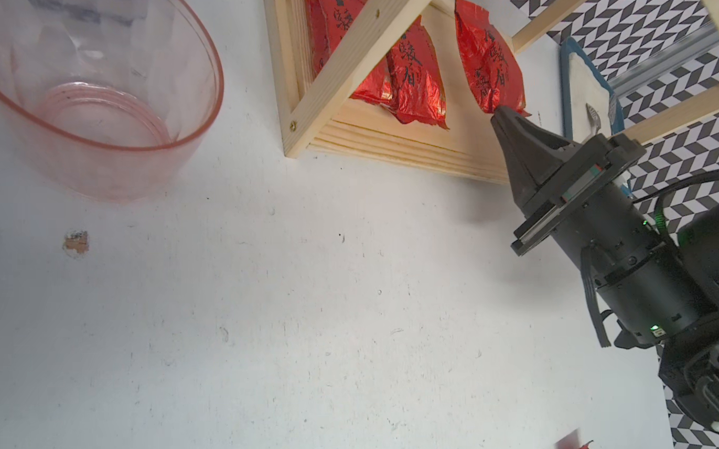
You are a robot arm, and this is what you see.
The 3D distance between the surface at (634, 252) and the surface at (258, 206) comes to 25.1 cm.
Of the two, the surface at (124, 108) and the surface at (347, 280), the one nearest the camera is the surface at (124, 108).
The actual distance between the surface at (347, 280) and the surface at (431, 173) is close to 14.4 cm.
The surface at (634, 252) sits 21.9 cm from the camera.
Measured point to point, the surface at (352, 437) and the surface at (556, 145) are 25.3 cm apart.
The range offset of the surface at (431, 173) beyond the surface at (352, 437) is 11.8 cm.
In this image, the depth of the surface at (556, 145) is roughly 26.7 cm.
